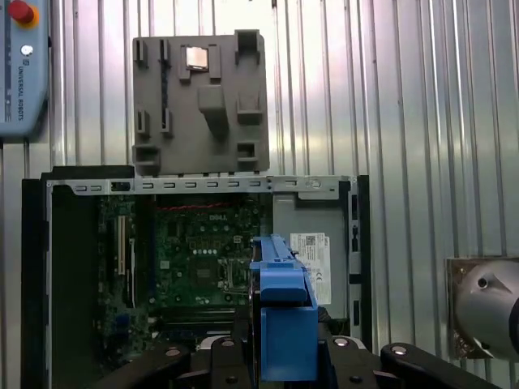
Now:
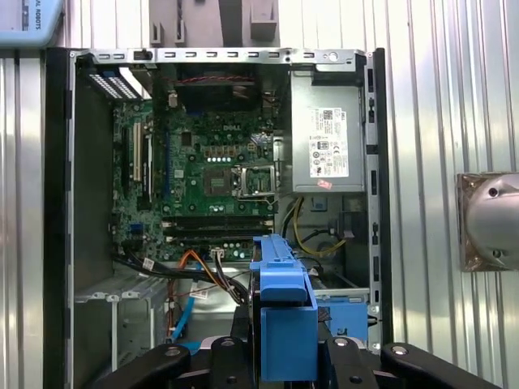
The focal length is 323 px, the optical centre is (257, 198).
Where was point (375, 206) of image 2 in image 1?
[357, 336]
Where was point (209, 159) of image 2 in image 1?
[195, 251]
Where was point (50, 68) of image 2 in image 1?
[26, 201]
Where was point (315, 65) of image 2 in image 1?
[296, 193]
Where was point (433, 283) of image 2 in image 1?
hidden
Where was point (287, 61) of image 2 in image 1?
[268, 189]
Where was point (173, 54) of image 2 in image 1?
[151, 185]
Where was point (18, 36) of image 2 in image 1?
[1, 126]
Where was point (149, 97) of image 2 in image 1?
hidden
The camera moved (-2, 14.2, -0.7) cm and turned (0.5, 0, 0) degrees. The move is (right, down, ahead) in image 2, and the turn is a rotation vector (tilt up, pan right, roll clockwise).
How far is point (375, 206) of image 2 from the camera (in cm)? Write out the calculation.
Same point in image 1: (357, 336)
Lens distortion: small
Without the rotation = (357, 336) rotated by (-0.5, 0, 0) degrees = (357, 339)
Shift in y = 339 − 206 = 133 px
Pixels from centre = 339 − 198 = 141 px
Depth = (focal length × move down − pixels from centre × move ahead) ÷ shift = (323 × 14.2 − 141 × (-0.7)) ÷ 133 = (4586.6 − (-98.7)) ÷ 133 = 4685.3 ÷ 133 = 35.2 cm
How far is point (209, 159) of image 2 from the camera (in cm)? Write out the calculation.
Same point in image 1: (195, 251)
Lens distortion: small
Without the rotation = (195, 251) rotated by (-0.5, 0, 0) degrees = (195, 254)
Shift in y = 254 − 159 = 95 px
Pixels from centre = 254 − 198 = 56 px
Depth = (focal length × move down − pixels from centre × move ahead) ÷ shift = (323 × 14.2 − 56 × (-0.7)) ÷ 95 = (4586.6 − (-39.2)) ÷ 95 = 4625.8 ÷ 95 = 48.7 cm
